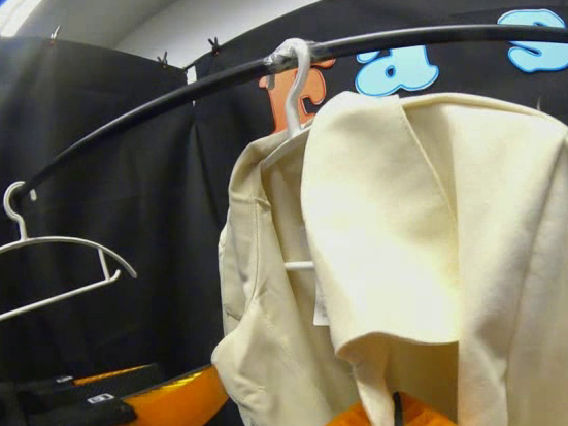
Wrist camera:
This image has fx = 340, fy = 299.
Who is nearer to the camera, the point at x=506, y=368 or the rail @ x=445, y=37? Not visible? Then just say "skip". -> the point at x=506, y=368
